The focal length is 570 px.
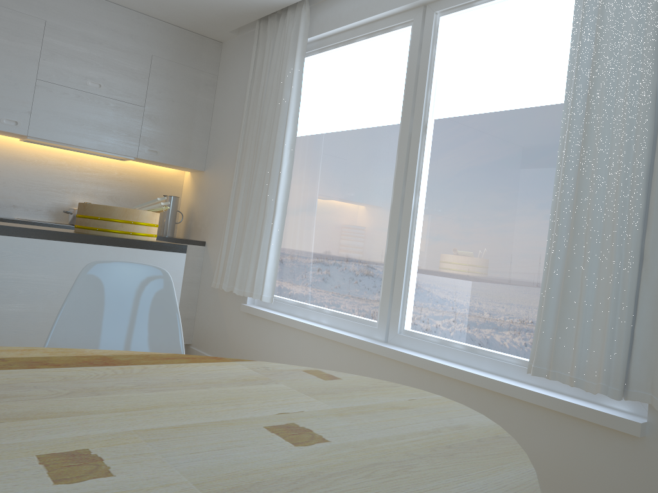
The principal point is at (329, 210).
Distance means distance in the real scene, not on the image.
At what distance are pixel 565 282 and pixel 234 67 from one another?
3.44 metres

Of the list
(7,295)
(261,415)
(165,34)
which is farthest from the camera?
(165,34)

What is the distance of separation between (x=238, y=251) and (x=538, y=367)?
245cm

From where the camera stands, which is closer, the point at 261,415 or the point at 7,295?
the point at 261,415

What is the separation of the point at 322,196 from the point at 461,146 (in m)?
1.14

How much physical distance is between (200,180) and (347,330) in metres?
2.25

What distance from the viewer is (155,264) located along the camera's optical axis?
8.54ft

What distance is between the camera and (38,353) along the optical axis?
46.3 inches

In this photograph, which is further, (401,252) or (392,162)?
(392,162)

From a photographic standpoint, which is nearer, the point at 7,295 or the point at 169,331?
the point at 169,331

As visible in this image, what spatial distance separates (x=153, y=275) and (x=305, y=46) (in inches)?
103

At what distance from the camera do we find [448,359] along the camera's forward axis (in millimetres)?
2783

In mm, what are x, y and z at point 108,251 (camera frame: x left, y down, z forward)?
(959, 177, 2471)

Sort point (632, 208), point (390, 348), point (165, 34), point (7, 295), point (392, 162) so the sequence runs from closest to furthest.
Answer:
point (632, 208)
point (7, 295)
point (390, 348)
point (392, 162)
point (165, 34)

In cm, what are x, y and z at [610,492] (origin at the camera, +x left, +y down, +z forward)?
(-103, 103, 208)

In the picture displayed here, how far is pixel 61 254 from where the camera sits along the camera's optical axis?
7.71ft

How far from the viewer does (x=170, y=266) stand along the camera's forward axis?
2.65 meters

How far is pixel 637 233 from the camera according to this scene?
6.66 feet

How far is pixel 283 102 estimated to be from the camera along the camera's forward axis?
13.1 feet

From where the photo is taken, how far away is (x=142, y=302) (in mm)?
1751

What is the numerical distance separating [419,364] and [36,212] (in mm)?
3298

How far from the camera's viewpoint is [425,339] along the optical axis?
2.93 metres

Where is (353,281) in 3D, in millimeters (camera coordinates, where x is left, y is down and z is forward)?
(-145, 428, 3431)
